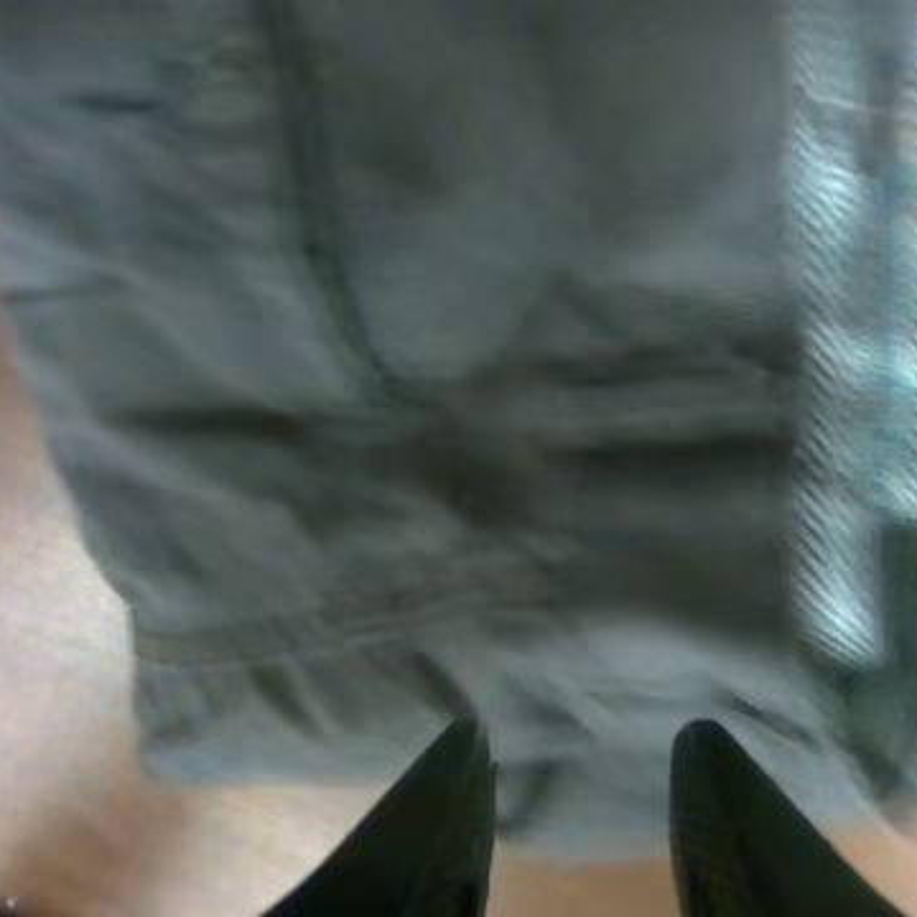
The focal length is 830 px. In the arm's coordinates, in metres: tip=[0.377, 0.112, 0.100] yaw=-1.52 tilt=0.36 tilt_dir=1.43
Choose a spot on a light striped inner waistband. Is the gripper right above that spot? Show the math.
Light striped inner waistband: pixel (895, 383)
Going straight down, the gripper lands at: (746, 451)
Offset right in the picture ≈ 0.030 m
Offset up in the picture ≈ 0.020 m
Picture right, in the arm's axes = (cos(yaw), sin(yaw)) = (cos(-1.52), sin(-1.52)) = (0.051, -0.999)
Picture up, in the arm's axes = (-sin(yaw), cos(yaw)) = (0.999, 0.051)
Move = offset right · picture right + offset up · picture up = 0.030 · (0.051, -0.999) + 0.020 · (0.999, 0.051) = (0.022, -0.029) m
Target = tip + move = (0.377, 0.112) + (0.022, -0.029) = (0.399, 0.083) m
Length of the move = √(0.022² + (-0.029)²) = 0.036 m
Lined up (within 0.02 m)? 0.036 ≥ 0.02, so no
